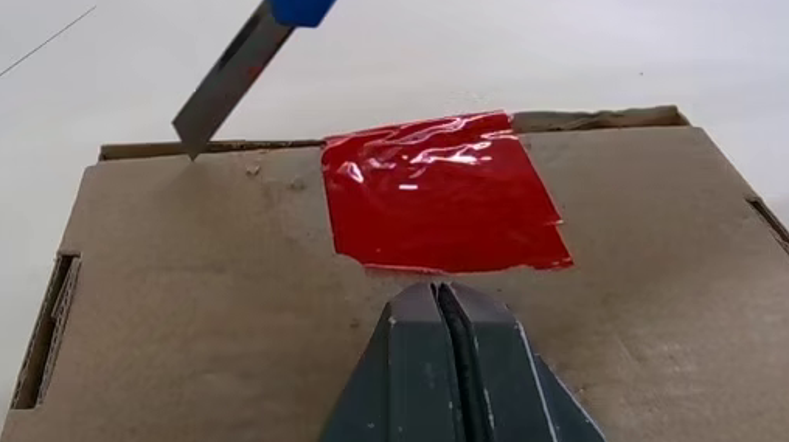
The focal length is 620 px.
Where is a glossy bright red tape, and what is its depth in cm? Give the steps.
Position in the image: (430, 196)
Endpoints: (329, 213), (544, 188)
Size in the image = sqrt((544 - 329)^2 + (213 - 188)^2) = 216 px
Physical size: about 4.7 cm
Depth = focal length * physical size / size in the image = 620 * 4.7 / 216 = 13.5 cm
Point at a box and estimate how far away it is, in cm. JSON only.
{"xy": [205, 320], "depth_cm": 10.9}
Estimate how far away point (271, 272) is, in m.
0.117
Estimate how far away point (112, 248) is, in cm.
11.8
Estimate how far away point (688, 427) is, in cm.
9.4
